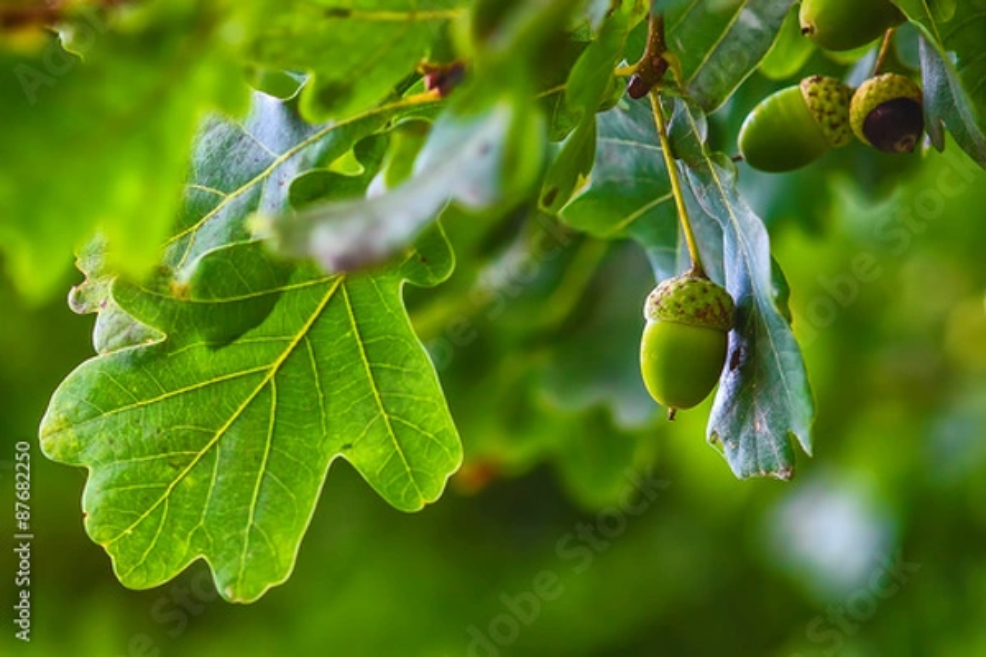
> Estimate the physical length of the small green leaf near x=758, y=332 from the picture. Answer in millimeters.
68 millimeters
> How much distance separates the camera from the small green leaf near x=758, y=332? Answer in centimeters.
37.9 centimeters
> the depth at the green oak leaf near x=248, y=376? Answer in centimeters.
42.5 centimeters
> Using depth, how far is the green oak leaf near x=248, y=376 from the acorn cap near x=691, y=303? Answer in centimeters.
9.6 centimeters
